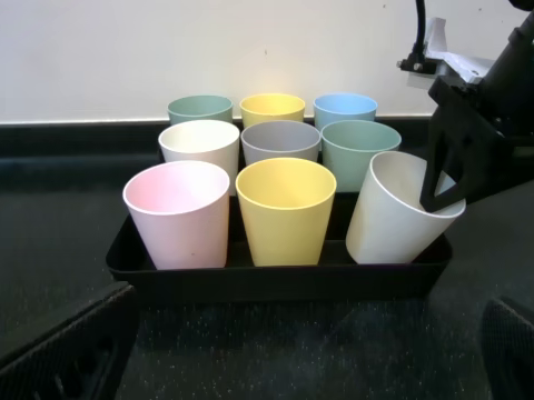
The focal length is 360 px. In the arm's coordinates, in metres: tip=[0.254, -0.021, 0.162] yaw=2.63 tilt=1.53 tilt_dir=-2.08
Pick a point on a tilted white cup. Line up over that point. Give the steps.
Tilted white cup: at (398, 217)
Where the gripper would land: below the picture
Error right in the picture ~ 0.068 m
Error up in the picture ~ 0.156 m
Picture right, in the arm's axes = (cos(yaw), sin(yaw)) = (cos(2.63), sin(2.63)) = (-0.872, 0.490)
Picture up, in the arm's axes = (-sin(yaw), cos(yaw)) = (-0.490, -0.872)
Move = error right * picture right + error up * picture up = 0.068 * (-0.872, 0.490) + 0.156 * (-0.490, -0.872) = (-0.136, -0.103) m
New position = tip + move = (0.254, -0.021) + (-0.136, -0.103) = (0.118, -0.124) m
Length of the move = sqrt((-0.136)**2 + (-0.103)**2) = 0.171 m
Lined up to begin with (within 0.02 m)? 0.171 >= 0.02, so no
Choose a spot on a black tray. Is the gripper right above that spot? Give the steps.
Black tray: at (275, 282)
Where the gripper would land: below the picture
Error right in the picture ~ -0.019 m
Error up in the picture ~ 0.145 m
Picture right, in the arm's axes = (cos(yaw), sin(yaw)) = (cos(2.63), sin(2.63)) = (-0.872, 0.490)
Picture up, in the arm's axes = (-sin(yaw), cos(yaw)) = (-0.490, -0.872)
Move = error right * picture right + error up * picture up = -0.019 * (-0.872, 0.490) + 0.145 * (-0.490, -0.872) = (-0.054, -0.136) m
New position = tip + move = (0.254, -0.021) + (-0.054, -0.136) = (0.200, -0.157) m
Length of the move = sqrt((-0.054)**2 + (-0.136)**2) = 0.146 m
Lined up (within 0.02 m)? 0.146 >= 0.02, so no
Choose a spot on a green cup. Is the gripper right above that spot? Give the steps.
Green cup: at (362, 141)
Where the gripper would land: below the picture
Error right in the picture ~ 0.059 m
Error up in the picture ~ 0.315 m
Picture right, in the arm's axes = (cos(yaw), sin(yaw)) = (cos(2.63), sin(2.63)) = (-0.872, 0.490)
Picture up, in the arm's axes = (-sin(yaw), cos(yaw)) = (-0.490, -0.872)
Move = error right * picture right + error up * picture up = 0.059 * (-0.872, 0.490) + 0.315 * (-0.490, -0.872) = (-0.206, -0.246) m
New position = tip + move = (0.254, -0.021) + (-0.206, -0.246) = (0.048, -0.267) m
Length of the move = sqrt((-0.206)**2 + (-0.246)**2) = 0.321 m
Lined up (within 0.02 m)? 0.321 >= 0.02, so no
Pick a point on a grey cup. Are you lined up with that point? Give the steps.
Grey cup: at (280, 141)
Where the gripper would land: below the picture
Error right in the picture ~ -0.030 m
Error up in the picture ~ 0.300 m
Picture right, in the arm's axes = (cos(yaw), sin(yaw)) = (cos(2.63), sin(2.63)) = (-0.872, 0.490)
Picture up, in the arm's axes = (-sin(yaw), cos(yaw)) = (-0.490, -0.872)
Move = error right * picture right + error up * picture up = -0.030 * (-0.872, 0.490) + 0.300 * (-0.490, -0.872) = (-0.121, -0.276) m
New position = tip + move = (0.254, -0.021) + (-0.121, -0.276) = (0.133, -0.297) m
Length of the move = sqrt((-0.121)**2 + (-0.276)**2) = 0.301 m
Lined up (within 0.02 m)? 0.301 >= 0.02, so no
